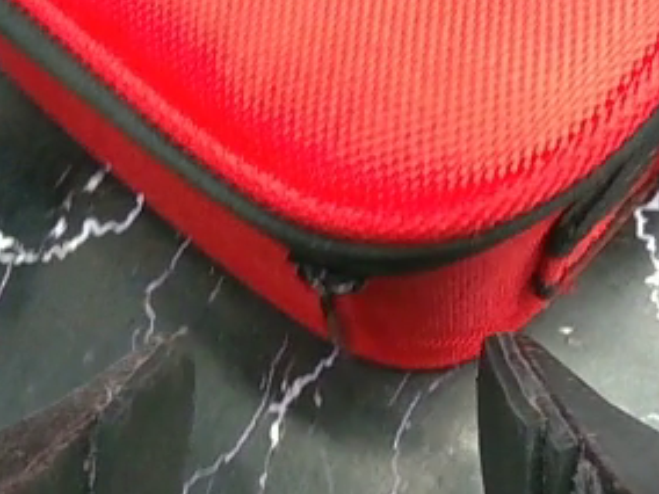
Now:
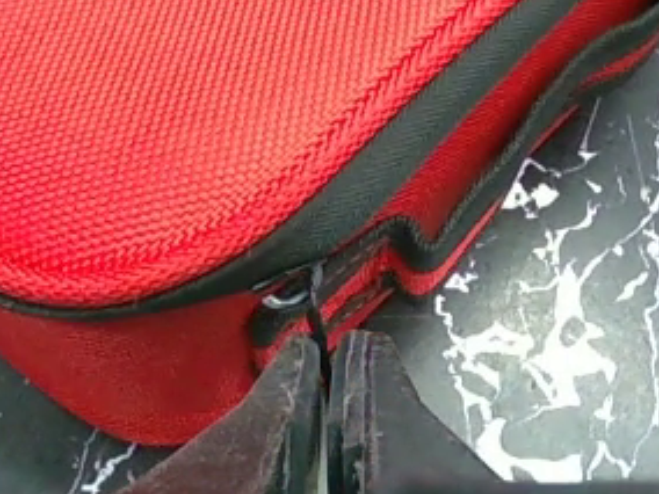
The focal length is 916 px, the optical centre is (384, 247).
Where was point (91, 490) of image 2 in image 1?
[279, 411]
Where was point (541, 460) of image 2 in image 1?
out of view
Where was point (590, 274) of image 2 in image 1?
out of view
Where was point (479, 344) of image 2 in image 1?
out of view
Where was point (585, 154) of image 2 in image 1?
out of view
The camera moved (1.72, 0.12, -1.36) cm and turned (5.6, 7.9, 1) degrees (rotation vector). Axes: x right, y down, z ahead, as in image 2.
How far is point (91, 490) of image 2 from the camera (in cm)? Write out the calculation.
Same point in image 1: (279, 411)
Lens distortion: small
Corrected for the turn = (279, 411) rotated by (-5.6, -7.9, -1) degrees = (148, 514)
Shift in x = 148 - 91 = 57 px
Pixels from centre = 148 - 384 = -236 px
Depth = (focal length * move right - pixels from centre * move ahead) / shift = (916 * 1.72 - (-236) * (-1.36)) / 57 = (1575.52 - 320.96) / 57 = 1254.56 / 57 = 22.0 cm
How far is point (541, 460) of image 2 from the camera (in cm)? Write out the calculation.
Same point in image 1: out of view, so can't triangulate
Estimated depth ≈ 22.7 cm
